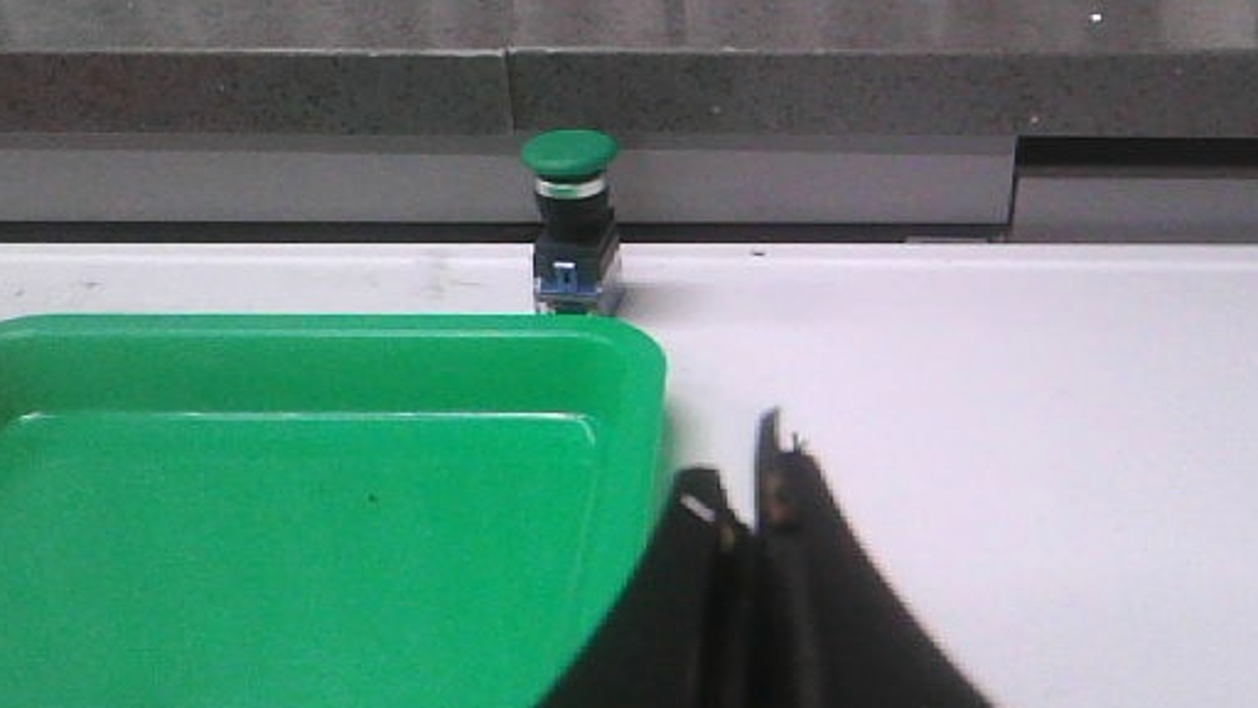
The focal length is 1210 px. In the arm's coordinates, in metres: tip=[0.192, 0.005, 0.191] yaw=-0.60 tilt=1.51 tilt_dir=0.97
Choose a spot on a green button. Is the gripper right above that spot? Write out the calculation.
Green button: pixel (563, 153)
Spot straight below the gripper: below the picture
Error right in the picture ≈ -0.074 m
Error up in the picture ≈ 0.352 m
Picture right, in the arm's axes = (cos(yaw), sin(yaw)) = (cos(-0.60), sin(-0.60)) = (0.825, -0.565)
Picture up, in the arm's axes = (-sin(yaw), cos(yaw)) = (0.565, 0.825)
Move = error right · picture right + error up · picture up = -0.074 · (0.825, -0.565) + 0.352 · (0.565, 0.825) = (0.138, 0.332) m
Target = tip + move = (0.192, 0.005) + (0.138, 0.332) = (0.330, 0.337) m
Distance to move = √(0.138² + 0.332²) = 0.360 m
Lined up (within 0.02 m)? 0.360 ≥ 0.02, so no
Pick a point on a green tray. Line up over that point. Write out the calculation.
Green tray: pixel (278, 566)
Spot straight below the gripper: below the picture
Error right in the picture ≈ -0.150 m
Error up in the picture ≈ 0.203 m
Picture right, in the arm's axes = (cos(yaw), sin(yaw)) = (cos(-0.60), sin(-0.60)) = (0.825, -0.565)
Picture up, in the arm's axes = (-sin(yaw), cos(yaw)) = (0.565, 0.825)
Move = error right · picture right + error up · picture up = -0.150 · (0.825, -0.565) + 0.203 · (0.565, 0.825) = (-0.009, 0.252) m
Target = tip + move = (0.192, 0.005) + (-0.009, 0.252) = (0.183, 0.257) m
Distance to move = √((-0.009)² + 0.252²) = 0.252 m
Already lined up (within 0.02 m)? 0.252 ≥ 0.02, so no
